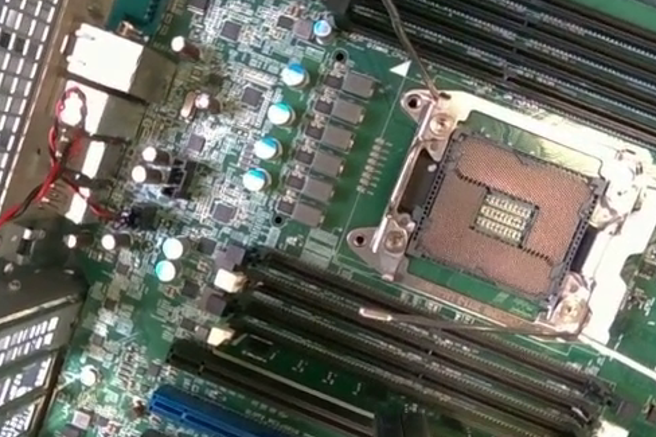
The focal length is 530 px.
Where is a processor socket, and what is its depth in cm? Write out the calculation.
Location: (507, 213)
Edges: (431, 190), (578, 244)
Size in pixels = sqrt((578 - 431)^2 + (244 - 190)^2) = 157 px
Physical size ≈ 5.8 cm
Distance from the camera = focal length * physical size / size in pixels = 530 * 5.8 / 157 = 19.6 cm
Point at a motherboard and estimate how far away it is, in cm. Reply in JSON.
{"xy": [534, 256], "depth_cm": 20.0}
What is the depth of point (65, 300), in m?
0.204
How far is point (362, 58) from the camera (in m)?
0.201
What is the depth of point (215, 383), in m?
0.214
